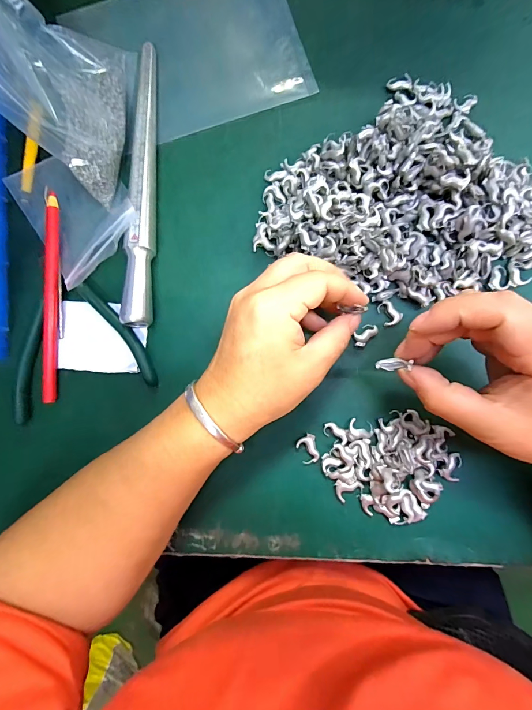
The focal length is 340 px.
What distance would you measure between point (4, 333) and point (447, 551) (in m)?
0.380

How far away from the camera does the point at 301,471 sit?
0.842ft

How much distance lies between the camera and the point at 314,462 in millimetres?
256

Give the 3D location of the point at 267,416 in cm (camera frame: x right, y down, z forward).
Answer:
(0.1, 3.6, 20.0)

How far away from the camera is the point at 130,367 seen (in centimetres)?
27.2

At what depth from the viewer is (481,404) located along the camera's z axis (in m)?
0.179

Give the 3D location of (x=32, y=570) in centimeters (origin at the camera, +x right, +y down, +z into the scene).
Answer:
(-13.2, 12.1, 19.4)

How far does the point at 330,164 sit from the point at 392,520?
0.273m

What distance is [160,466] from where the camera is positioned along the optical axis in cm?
19.9

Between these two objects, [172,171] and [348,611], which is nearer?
[348,611]

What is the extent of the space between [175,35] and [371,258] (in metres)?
0.282

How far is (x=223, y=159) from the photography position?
0.290 metres

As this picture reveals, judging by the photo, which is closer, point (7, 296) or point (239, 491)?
point (239, 491)

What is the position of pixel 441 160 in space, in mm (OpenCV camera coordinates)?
(130, -144, 254)

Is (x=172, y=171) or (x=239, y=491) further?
(x=172, y=171)

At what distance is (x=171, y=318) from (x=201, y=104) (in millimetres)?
188

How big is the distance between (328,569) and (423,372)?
0.241 m

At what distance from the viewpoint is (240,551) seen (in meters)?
0.258

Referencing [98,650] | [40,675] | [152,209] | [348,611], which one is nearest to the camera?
[40,675]

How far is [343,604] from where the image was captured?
0.845 feet

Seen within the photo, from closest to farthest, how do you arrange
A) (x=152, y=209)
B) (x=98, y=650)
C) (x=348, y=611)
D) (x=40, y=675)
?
(x=40, y=675) → (x=348, y=611) → (x=152, y=209) → (x=98, y=650)

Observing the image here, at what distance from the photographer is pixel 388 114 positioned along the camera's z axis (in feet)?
0.871

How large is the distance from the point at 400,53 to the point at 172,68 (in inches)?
7.74
